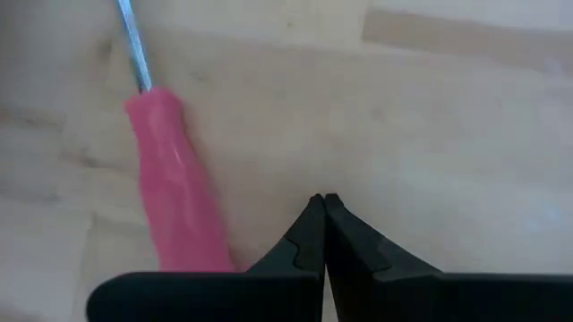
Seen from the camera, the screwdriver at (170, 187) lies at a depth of 12 centimetres.
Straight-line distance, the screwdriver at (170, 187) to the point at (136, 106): 4 centimetres.
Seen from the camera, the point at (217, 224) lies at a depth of 12 centimetres.
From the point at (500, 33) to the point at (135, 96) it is 14 centimetres.
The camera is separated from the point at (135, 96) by 12 centimetres.
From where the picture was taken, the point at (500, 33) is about 11 centimetres away.
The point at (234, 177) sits 12 centimetres from the camera.
